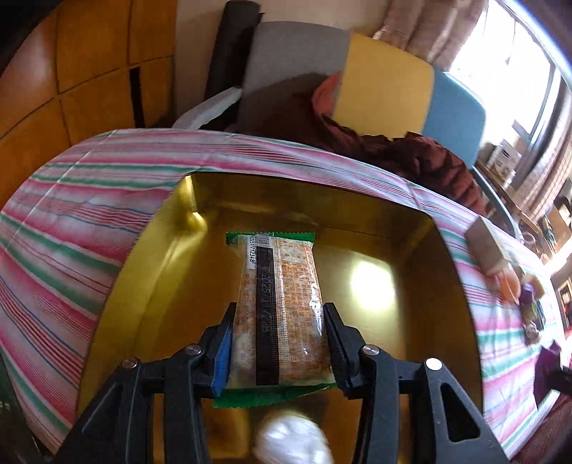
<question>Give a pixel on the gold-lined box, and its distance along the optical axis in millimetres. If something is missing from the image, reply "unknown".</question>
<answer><150, 271>, 160mm</answer>
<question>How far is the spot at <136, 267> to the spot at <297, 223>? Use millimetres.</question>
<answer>~166mm</answer>
